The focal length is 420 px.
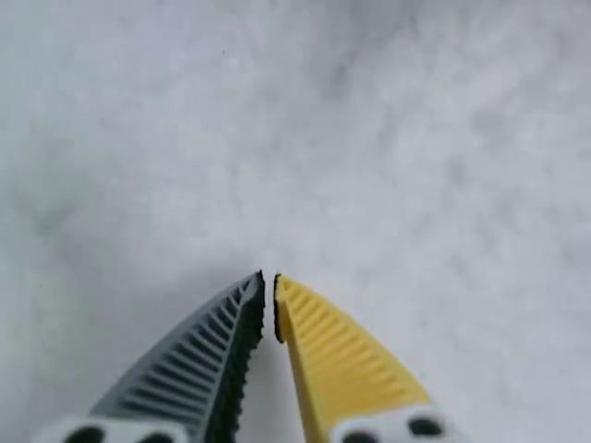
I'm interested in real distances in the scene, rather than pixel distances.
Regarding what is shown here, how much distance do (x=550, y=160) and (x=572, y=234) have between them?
0.025 meters

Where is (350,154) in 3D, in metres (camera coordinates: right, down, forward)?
(0.019, -0.024, 0.146)

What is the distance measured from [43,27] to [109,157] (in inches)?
2.77

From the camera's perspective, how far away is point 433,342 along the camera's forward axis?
132mm

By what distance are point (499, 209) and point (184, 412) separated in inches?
4.33

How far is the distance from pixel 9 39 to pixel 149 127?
83mm

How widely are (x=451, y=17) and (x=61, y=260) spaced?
16.9cm

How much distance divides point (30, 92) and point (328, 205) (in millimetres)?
135

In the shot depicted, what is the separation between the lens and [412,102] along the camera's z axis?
145 mm

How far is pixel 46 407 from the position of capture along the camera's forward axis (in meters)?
0.152

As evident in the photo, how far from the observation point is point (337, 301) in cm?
13.9

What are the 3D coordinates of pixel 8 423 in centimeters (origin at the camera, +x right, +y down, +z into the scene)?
(-10.7, 7.4, 15.3)

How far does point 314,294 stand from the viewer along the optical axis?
11.8cm

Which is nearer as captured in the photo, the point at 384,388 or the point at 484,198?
the point at 384,388

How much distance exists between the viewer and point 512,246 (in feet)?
0.434

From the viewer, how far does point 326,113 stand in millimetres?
150

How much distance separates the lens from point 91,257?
15.8 centimetres

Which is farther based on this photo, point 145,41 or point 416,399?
point 145,41

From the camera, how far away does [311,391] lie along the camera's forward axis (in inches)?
3.50

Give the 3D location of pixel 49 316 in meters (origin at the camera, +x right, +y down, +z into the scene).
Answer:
(-0.093, 0.035, 0.157)

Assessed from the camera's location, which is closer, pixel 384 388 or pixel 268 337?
pixel 384 388
